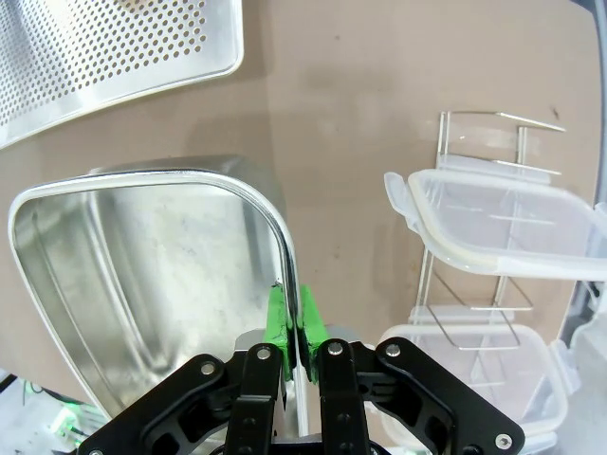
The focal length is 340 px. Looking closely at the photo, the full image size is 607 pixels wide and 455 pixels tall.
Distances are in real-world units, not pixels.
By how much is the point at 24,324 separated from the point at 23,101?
35.5 centimetres

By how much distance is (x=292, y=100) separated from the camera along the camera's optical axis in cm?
29.9

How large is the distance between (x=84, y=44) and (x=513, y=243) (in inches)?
19.62

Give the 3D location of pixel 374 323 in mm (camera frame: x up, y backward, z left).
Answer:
(-97, -360, -76)

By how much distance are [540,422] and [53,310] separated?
0.39m

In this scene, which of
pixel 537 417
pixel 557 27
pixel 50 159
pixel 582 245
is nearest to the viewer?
pixel 537 417

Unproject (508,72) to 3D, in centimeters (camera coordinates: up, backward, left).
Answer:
(15.9, -27.1, -20.1)

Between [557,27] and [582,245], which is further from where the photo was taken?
[582,245]

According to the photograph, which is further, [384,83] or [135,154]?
[135,154]

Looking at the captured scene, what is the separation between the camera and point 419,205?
217 mm

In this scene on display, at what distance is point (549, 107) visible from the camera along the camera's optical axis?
10.81 inches

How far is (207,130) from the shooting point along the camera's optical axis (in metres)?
0.31

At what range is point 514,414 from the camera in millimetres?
230

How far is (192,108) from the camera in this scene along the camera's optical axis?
1.007 feet

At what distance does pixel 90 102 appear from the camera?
292mm

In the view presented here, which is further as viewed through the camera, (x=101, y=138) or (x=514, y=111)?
(x=101, y=138)

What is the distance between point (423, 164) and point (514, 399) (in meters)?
0.23

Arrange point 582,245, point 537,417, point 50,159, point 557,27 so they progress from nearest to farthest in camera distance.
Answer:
1. point 537,417
2. point 557,27
3. point 582,245
4. point 50,159

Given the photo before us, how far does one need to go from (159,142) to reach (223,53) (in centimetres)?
11.3

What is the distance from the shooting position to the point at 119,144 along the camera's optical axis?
12.69 inches

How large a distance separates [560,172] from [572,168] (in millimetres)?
20

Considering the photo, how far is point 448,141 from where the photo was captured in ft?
0.98

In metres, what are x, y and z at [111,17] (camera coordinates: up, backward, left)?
(0.218, -0.259, 0.194)
